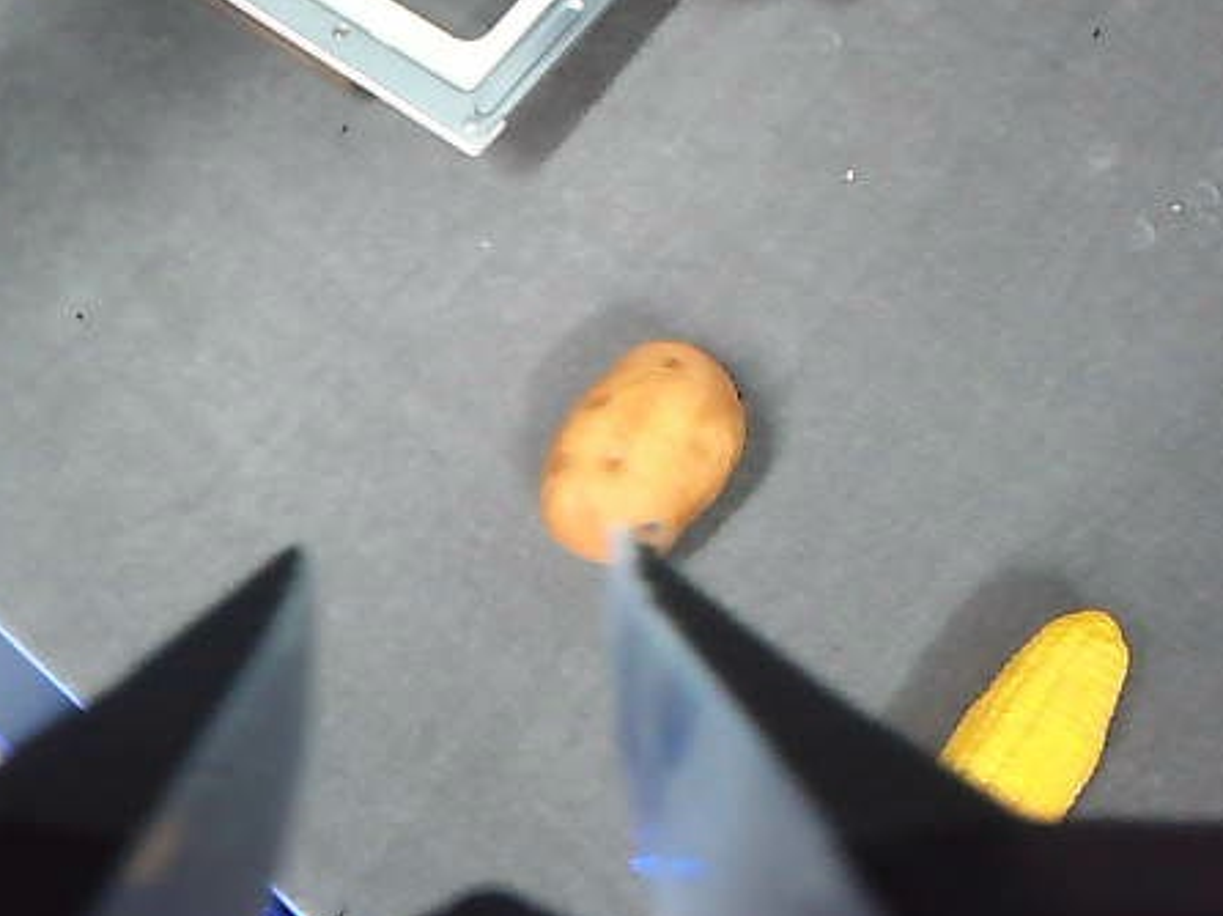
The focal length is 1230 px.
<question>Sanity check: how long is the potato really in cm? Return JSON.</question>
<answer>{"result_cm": 8.7}</answer>
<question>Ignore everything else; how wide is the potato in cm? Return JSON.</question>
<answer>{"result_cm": 5.9}</answer>
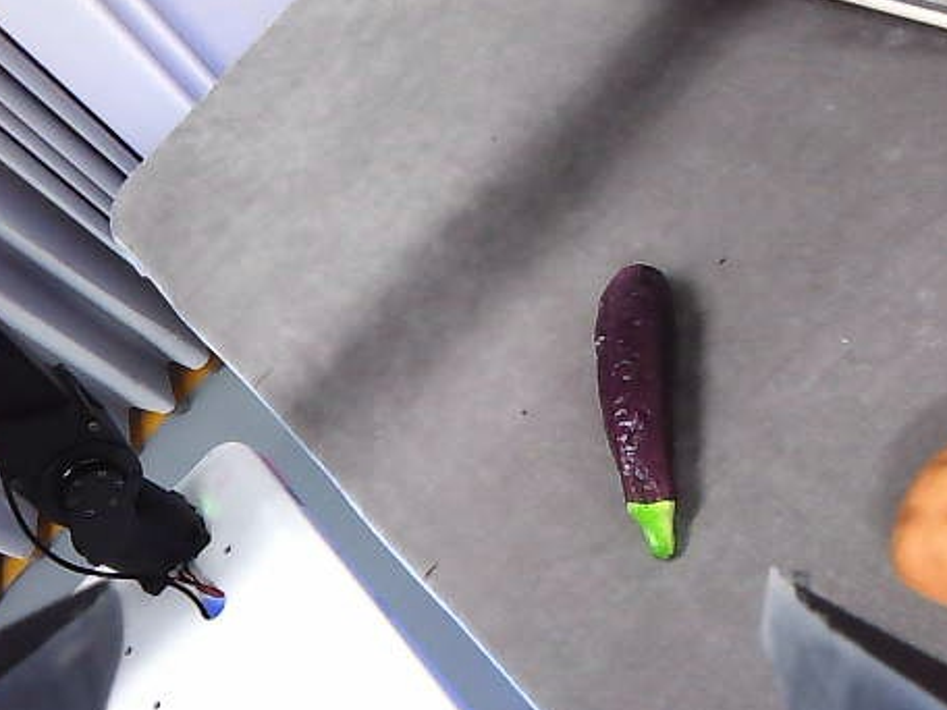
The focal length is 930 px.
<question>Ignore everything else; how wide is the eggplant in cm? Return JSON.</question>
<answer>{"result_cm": 3.4}</answer>
